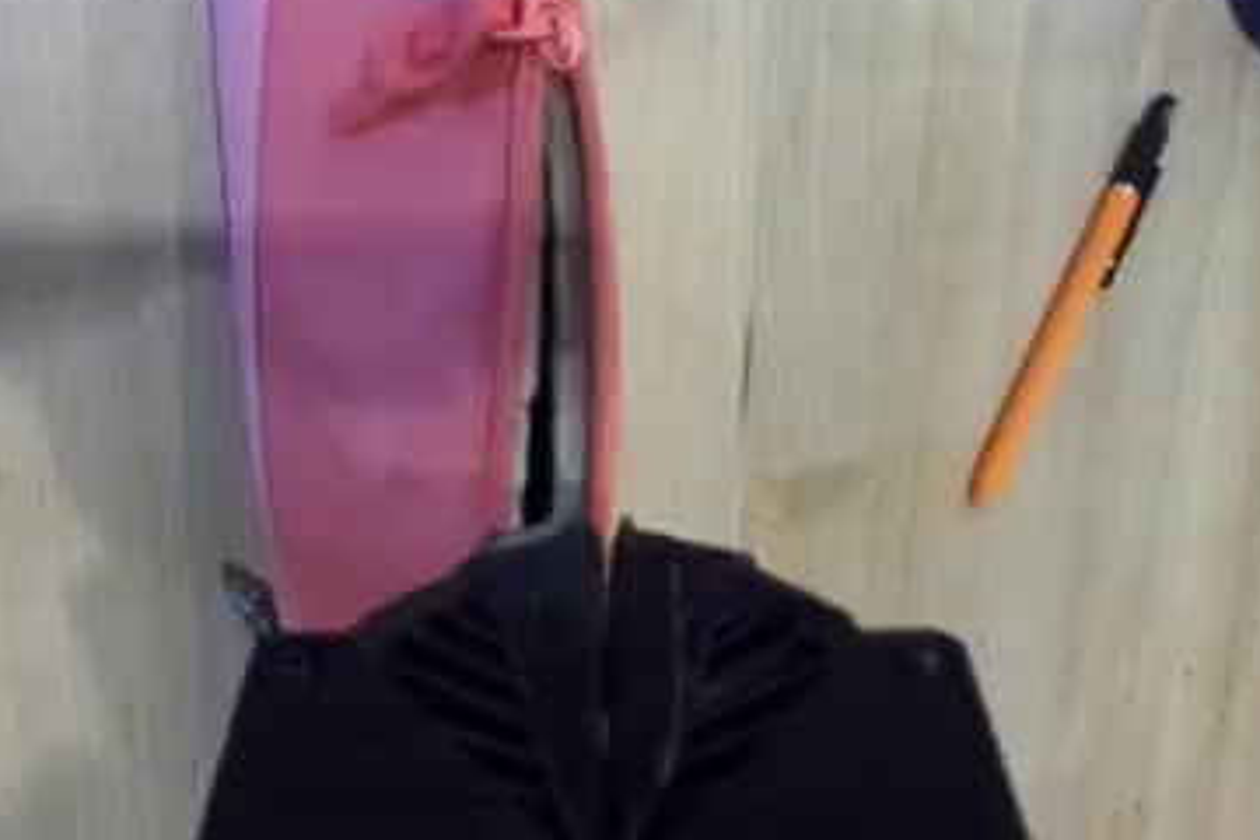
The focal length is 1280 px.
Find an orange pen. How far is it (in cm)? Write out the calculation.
Pixel: (1062, 306)
Edge pixels: (981, 506), (1170, 96)
Size in pixels = sqrt((1170 - 981)^2 + (506 - 96)^2) = 451 px
Real size: about 14.7 cm
Distance = focal length * real size / size in pixels = 1280 * 14.7 / 451 = 41.7 cm
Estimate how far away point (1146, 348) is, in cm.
44.3
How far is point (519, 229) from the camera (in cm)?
25.6
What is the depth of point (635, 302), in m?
0.372
